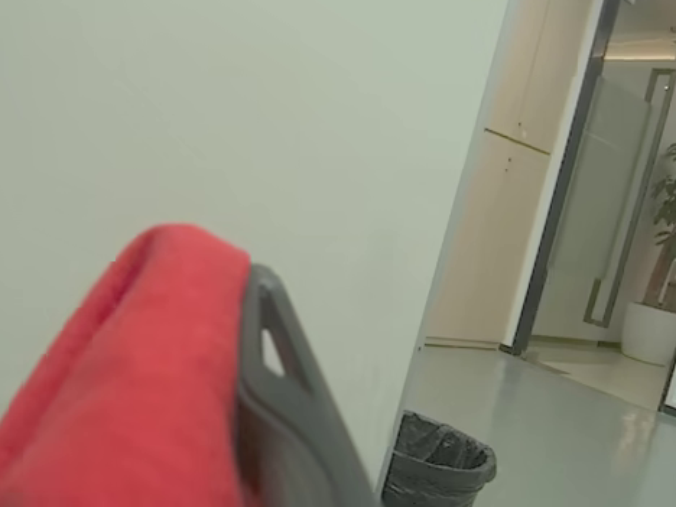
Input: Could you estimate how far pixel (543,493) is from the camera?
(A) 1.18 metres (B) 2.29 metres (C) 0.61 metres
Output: B
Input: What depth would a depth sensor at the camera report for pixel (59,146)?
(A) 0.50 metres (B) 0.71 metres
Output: B
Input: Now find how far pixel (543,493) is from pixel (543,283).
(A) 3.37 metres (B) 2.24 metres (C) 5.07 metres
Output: B
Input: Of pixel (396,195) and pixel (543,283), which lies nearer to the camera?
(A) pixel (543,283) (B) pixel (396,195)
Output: B
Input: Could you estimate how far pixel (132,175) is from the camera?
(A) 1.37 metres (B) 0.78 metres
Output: B
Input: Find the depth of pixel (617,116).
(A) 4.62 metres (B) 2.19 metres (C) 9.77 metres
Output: A
